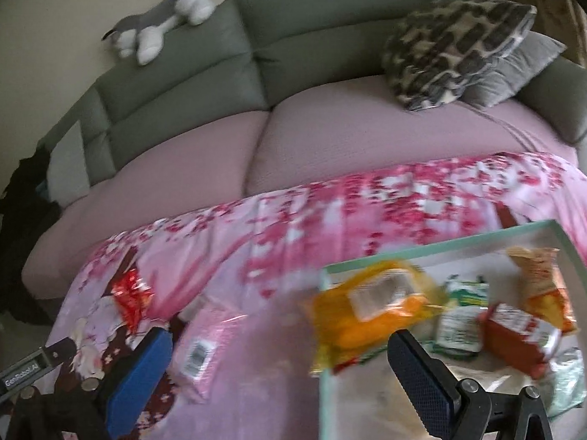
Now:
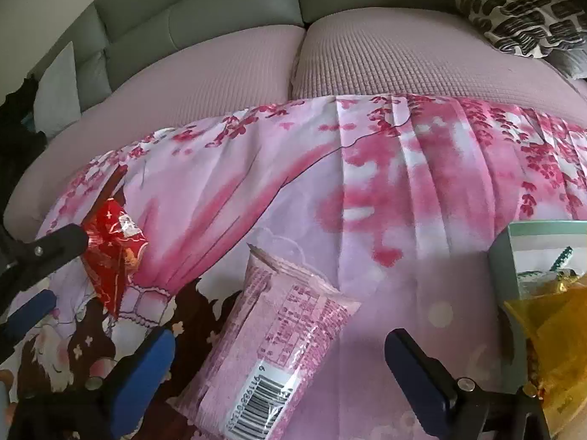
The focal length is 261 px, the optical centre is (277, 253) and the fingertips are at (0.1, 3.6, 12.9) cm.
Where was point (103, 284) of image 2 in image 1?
[129, 316]
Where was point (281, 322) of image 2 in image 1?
[205, 320]
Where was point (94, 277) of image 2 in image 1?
[124, 311]
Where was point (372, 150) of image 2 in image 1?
[272, 234]
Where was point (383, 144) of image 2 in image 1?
[279, 229]
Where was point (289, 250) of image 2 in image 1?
[221, 294]
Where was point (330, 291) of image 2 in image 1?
[232, 310]
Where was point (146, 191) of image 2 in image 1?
[151, 263]
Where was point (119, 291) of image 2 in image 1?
[137, 320]
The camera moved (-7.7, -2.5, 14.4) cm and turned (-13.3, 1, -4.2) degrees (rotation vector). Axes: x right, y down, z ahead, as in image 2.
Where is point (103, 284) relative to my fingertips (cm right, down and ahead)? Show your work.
Same point in image 1: (129, 316)
Lens distortion: too large to triangulate
Estimated depth ~ 15.2 cm
Right of the camera ~ -12.2 cm
Down from the camera ~ 2.2 cm
From the fingertips = (right, down, depth) - fingertips = (-12.2, 2.2, 15.2) - (0.1, 3.6, 12.9) = (-12.3, -1.4, 2.3) cm
Between the fingers? no
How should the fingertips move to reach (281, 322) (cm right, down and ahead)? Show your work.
Same point in image 1: (205, 320)
Lens distortion: too large to triangulate
Estimated depth ~ 10.5 cm
Right of the camera = (x - centre x) * depth / focal length = (281 - 277) * 10.5 / 261 = 0.2 cm
Down from the camera = (y - centre y) * depth / focal length = (322 - 253) * 10.5 / 261 = 2.8 cm
From the fingertips = (right, down, depth) - fingertips = (0.2, 2.8, 10.5) - (0.1, 3.6, 12.9) = (0.1, -0.8, -2.4) cm
Between the fingers? maybe
